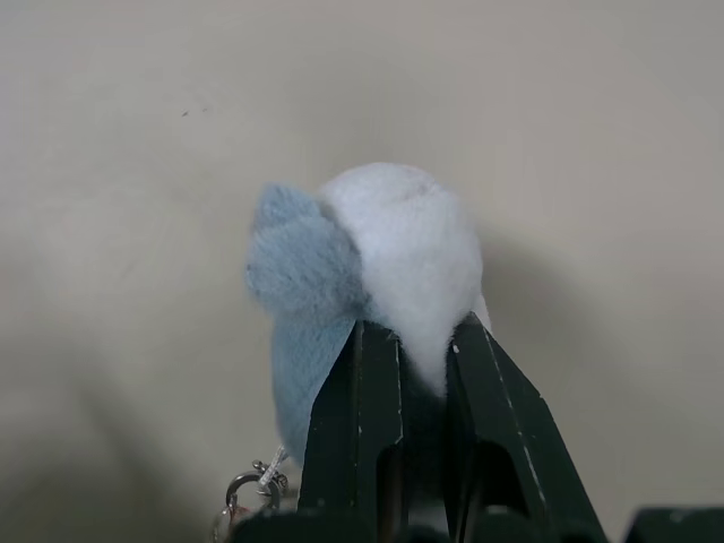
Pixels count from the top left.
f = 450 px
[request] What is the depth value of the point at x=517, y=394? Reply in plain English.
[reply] Seen from the camera, the point at x=517, y=394 lies at a depth of 6.7 centimeters.
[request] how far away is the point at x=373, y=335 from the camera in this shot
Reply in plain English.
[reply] Relative to the camera, the point at x=373, y=335 sits at a depth of 7.5 centimeters.
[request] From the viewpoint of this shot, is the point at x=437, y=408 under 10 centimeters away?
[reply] yes
